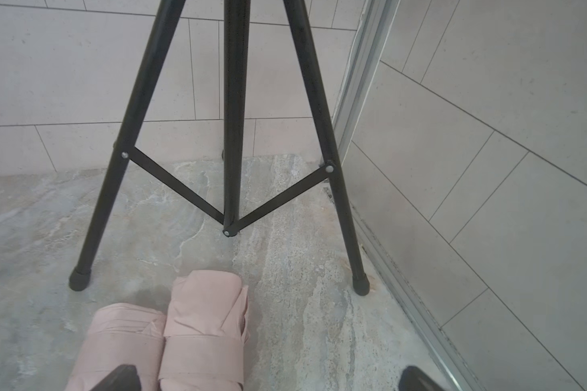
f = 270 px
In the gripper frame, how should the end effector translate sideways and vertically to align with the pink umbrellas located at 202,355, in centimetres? 5.4 centimetres to the left, 10.4 centimetres down.
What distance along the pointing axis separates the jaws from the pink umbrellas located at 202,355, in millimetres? Approx. 91 millimetres.
